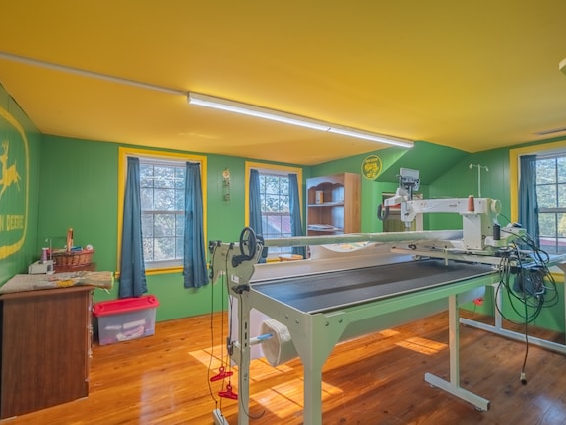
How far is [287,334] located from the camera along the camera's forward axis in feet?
5.27

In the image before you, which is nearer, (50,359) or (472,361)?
(50,359)

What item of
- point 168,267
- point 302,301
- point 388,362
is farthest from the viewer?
point 168,267

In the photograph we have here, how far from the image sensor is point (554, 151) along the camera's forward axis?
3.73m

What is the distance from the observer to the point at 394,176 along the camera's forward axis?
4.43 m

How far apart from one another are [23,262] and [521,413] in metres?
4.21

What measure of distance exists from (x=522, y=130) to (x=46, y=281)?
4.79 meters

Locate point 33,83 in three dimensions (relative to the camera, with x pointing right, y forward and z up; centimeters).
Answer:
(-173, 197, 89)

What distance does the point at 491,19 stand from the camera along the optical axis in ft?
4.73

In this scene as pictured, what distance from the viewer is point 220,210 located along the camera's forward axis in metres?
4.32

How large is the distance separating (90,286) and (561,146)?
518 centimetres

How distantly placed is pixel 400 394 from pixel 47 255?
11.2ft

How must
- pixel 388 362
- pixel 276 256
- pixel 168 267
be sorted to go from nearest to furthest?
pixel 388 362 < pixel 168 267 < pixel 276 256

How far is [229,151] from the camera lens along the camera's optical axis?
13.6 feet

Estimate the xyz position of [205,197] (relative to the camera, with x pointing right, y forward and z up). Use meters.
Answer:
(-1.12, 4.17, 0.21)

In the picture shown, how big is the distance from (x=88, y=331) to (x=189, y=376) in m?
0.92

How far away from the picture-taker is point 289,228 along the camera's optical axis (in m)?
5.24

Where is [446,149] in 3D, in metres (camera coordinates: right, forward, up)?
(2.24, 4.14, 0.86)

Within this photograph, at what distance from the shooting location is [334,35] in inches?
60.0

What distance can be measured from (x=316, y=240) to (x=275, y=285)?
0.43m

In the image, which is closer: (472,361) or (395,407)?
(395,407)

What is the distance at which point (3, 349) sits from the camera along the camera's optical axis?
1.97m

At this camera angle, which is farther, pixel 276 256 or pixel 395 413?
pixel 276 256
